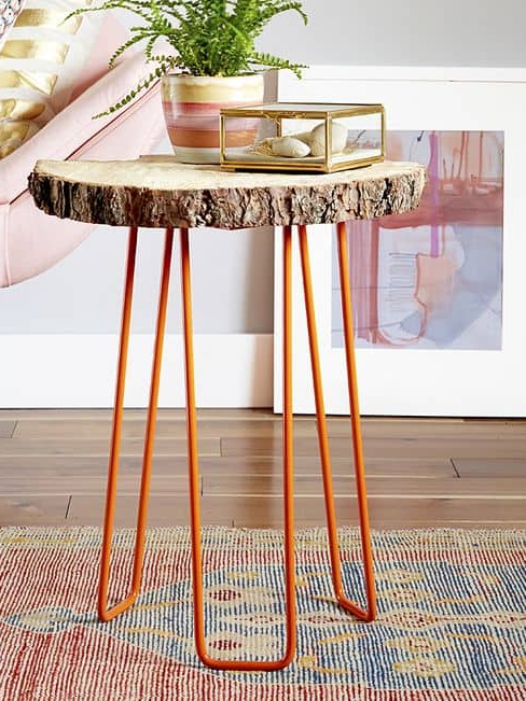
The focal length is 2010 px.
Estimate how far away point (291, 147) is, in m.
1.992
